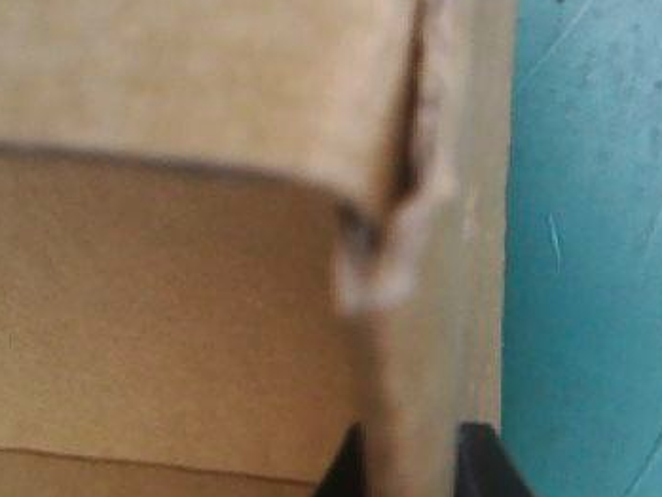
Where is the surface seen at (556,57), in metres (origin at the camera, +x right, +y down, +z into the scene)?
(0.052, -0.044, 0.213)

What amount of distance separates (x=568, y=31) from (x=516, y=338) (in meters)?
0.073

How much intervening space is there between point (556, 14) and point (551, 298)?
6.6cm

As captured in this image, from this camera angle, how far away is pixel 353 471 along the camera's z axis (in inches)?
4.06

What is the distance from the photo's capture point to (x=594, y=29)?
210 millimetres

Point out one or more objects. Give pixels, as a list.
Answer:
- wall [418,460]

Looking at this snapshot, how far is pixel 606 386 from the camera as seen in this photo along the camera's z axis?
0.218 meters

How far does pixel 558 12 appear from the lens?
21.2cm

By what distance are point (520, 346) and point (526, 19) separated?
0.077 m

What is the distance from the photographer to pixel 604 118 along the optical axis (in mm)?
212

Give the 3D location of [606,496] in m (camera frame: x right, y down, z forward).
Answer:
(0.066, 0.059, 0.220)

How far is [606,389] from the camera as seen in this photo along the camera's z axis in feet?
0.715

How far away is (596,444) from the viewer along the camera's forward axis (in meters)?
0.220

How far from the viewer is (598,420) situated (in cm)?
21.9

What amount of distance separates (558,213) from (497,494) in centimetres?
12.9
